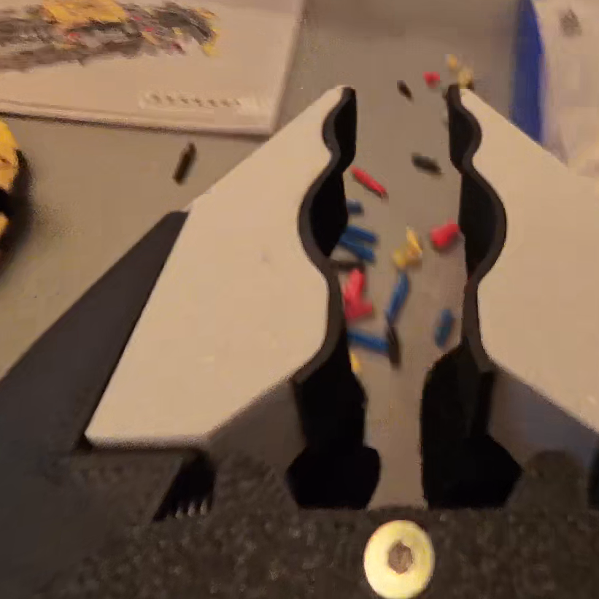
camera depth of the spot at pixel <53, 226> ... 319 millimetres
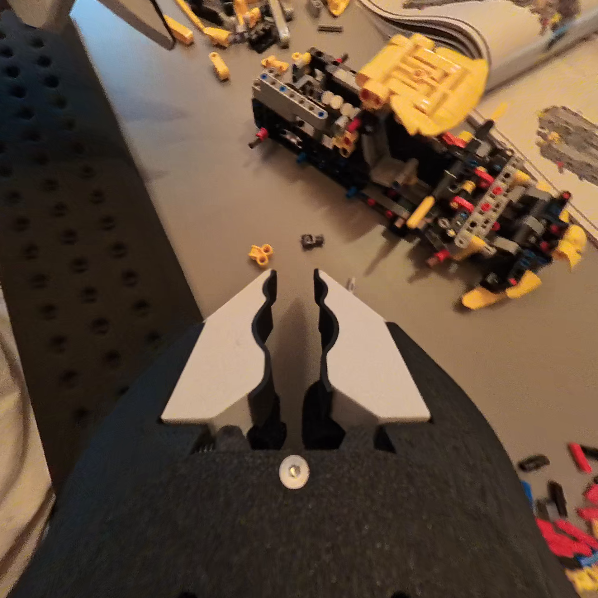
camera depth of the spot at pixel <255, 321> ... 95 millimetres
